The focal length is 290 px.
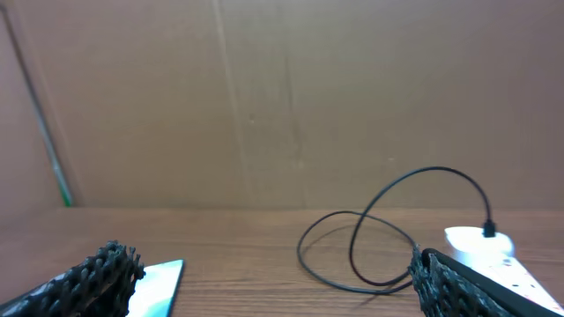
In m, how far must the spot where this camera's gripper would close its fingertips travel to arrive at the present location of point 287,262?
0.411

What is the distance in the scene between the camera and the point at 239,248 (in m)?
0.546

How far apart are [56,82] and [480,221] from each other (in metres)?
1.123

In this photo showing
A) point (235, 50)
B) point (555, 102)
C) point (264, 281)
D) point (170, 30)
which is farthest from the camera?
point (170, 30)

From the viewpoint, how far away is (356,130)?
0.591 m

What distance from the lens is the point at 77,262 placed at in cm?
58.1

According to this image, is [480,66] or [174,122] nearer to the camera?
[480,66]

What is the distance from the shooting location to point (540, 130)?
0.491 metres

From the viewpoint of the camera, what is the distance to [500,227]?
0.485 meters

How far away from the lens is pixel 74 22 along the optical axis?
75.0 centimetres

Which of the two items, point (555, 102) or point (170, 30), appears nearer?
point (555, 102)

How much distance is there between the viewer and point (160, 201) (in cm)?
82.6

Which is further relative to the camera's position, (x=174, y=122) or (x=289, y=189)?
(x=174, y=122)

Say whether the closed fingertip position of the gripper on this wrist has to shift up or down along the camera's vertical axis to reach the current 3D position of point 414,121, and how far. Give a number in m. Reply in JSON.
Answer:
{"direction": "up", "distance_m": 0.103}

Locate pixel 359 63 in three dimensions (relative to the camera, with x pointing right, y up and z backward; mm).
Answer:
(156, 181, -552)

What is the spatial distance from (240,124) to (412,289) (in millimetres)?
473

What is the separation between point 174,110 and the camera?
28.43 inches

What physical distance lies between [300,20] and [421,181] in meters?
0.405

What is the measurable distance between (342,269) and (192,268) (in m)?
0.261

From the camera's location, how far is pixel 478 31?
0.479 m

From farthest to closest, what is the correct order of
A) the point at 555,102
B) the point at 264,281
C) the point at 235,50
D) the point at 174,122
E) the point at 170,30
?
the point at 174,122
the point at 170,30
the point at 235,50
the point at 555,102
the point at 264,281

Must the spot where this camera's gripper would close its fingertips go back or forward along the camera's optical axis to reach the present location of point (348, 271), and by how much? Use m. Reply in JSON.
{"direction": "forward", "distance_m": 0.341}

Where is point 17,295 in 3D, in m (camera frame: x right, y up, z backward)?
(-0.465, -0.245, -0.504)

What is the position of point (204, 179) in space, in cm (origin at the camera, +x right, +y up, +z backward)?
(-19.8, -5.7, -75.1)

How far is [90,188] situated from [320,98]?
0.803 metres

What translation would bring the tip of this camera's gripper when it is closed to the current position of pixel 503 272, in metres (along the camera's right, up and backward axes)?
(0.278, -0.108, -0.256)

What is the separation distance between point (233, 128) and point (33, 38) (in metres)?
0.671
